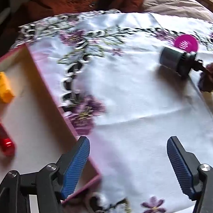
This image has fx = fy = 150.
depth to the pink tray at x=37, y=135 (cm): 18.3
depth to the point at x=18, y=123 (cm): 19.3
depth to the point at x=83, y=69 (cm): 24.2
depth to the point at x=106, y=103 (cm): 20.6
depth to the point at x=92, y=35 (cm): 30.3
depth to the point at x=90, y=124 (cm): 19.0
depth of the point at x=198, y=35 (cm): 32.5
